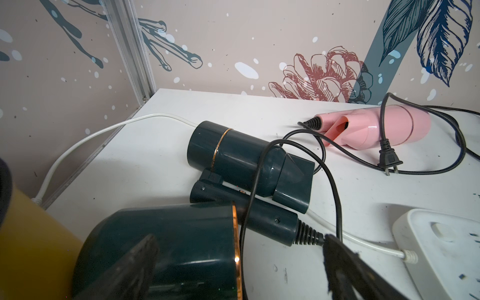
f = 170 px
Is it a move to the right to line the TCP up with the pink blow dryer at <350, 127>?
yep
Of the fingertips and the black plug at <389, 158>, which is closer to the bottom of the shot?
The fingertips are nearer the bottom of the shot than the black plug at <389, 158>.
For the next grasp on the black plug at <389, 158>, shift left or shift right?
The answer is right.
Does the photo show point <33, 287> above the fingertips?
Nope.
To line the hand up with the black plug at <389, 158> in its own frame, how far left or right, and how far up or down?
You'd move 22.9 cm to the right and 4.3 cm down.
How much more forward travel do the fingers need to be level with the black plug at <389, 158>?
15.8 cm ahead.
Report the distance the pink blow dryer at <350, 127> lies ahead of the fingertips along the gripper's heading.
About 18.3 cm along the axis.
